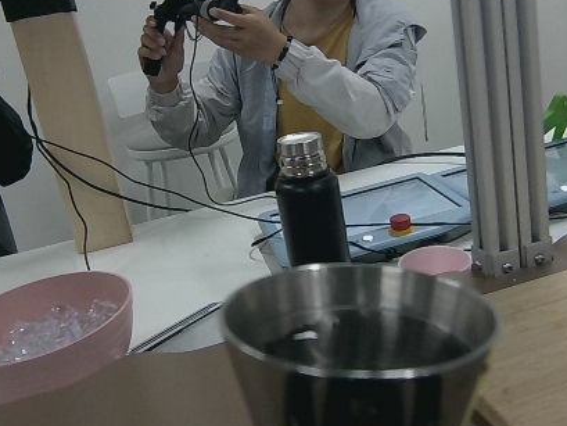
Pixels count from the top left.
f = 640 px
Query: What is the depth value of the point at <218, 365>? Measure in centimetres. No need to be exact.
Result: Depth: 53cm.
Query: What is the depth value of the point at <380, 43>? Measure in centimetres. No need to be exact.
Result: Depth: 128cm.
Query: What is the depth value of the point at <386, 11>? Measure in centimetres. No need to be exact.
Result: Depth: 135cm.
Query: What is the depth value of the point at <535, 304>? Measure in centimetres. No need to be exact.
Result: Depth: 50cm.
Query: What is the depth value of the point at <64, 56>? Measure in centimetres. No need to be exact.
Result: Depth: 101cm.
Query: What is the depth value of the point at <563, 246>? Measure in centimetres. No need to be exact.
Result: Depth: 60cm.
